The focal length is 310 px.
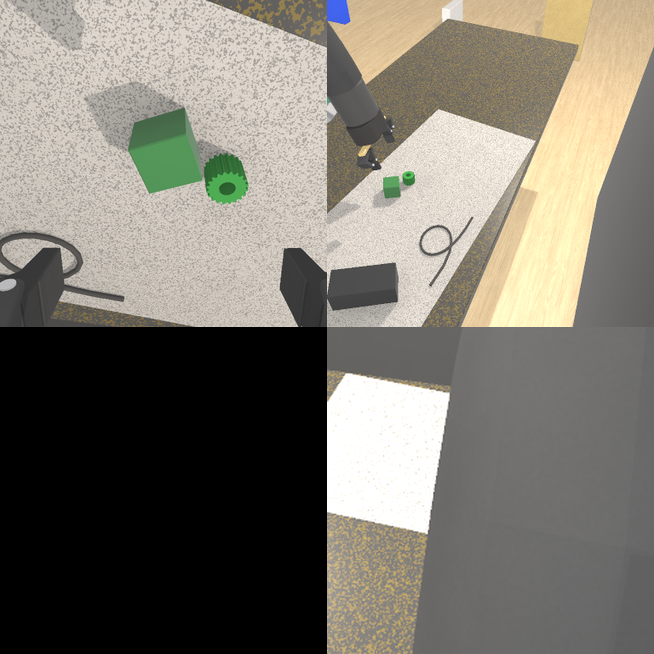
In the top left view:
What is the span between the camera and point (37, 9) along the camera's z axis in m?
0.160

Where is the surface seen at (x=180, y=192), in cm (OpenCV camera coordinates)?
(1.3, 2.1, 22.6)

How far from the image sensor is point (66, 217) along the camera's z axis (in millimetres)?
245

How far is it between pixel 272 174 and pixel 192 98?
0.080 meters

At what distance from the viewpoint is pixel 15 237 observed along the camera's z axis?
253mm

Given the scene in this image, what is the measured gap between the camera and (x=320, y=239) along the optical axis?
25.0cm

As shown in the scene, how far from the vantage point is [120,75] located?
0.178m

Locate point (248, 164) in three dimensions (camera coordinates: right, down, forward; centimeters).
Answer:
(5.8, 0.1, 21.0)

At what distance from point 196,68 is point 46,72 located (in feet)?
0.277

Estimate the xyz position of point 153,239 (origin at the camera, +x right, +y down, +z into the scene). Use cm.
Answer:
(-0.8, 6.2, 25.6)

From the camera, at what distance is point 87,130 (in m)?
0.199

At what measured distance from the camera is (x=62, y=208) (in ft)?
0.785

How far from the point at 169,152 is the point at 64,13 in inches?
3.48

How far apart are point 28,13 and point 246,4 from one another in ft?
0.361

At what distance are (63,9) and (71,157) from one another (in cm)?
9.1

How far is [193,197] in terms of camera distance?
22.9cm

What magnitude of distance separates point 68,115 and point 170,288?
0.190 metres

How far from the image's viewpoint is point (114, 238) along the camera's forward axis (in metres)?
0.257
